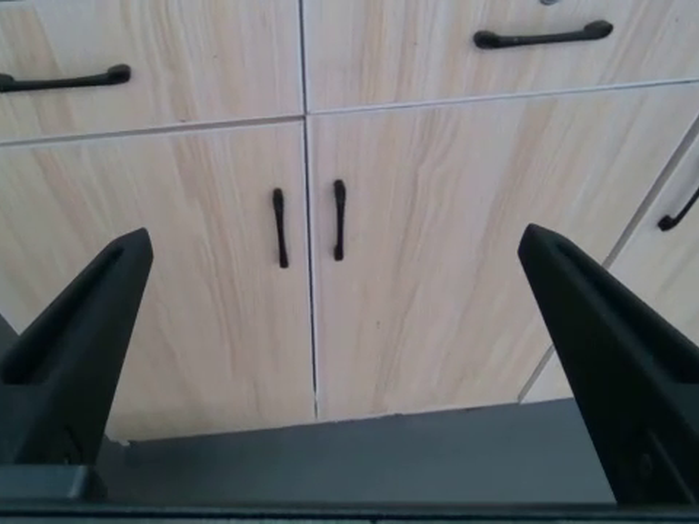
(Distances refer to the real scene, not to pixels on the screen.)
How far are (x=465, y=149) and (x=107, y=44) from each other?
39.7 centimetres

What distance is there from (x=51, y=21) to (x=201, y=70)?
128mm

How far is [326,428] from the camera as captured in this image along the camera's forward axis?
104.9 cm

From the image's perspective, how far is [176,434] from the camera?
105.4cm

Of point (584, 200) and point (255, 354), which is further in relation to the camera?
point (255, 354)

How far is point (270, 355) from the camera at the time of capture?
2.941 ft

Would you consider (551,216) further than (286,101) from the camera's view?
Yes

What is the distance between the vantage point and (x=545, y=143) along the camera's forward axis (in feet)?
1.968

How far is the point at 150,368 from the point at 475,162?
26.09 inches

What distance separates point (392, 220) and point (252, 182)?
201 millimetres

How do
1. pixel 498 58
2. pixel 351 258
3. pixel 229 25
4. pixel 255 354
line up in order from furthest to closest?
pixel 255 354 → pixel 351 258 → pixel 498 58 → pixel 229 25

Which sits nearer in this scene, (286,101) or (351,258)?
(286,101)

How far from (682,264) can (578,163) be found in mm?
377

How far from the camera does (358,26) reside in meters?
0.436

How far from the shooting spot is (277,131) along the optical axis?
50.3 cm

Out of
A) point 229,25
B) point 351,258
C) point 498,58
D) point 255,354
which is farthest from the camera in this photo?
point 255,354

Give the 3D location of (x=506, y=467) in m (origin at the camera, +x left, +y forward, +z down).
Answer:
(-0.318, 1.012, 0.425)

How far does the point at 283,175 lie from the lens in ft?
1.809

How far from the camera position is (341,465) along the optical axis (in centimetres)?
100.5

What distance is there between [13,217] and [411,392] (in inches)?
32.63

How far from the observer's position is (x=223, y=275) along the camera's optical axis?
0.683 m

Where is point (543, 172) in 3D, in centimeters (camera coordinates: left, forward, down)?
(-24.8, 64.0, -11.6)

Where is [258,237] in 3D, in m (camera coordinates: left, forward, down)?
(0.123, 0.628, -0.032)
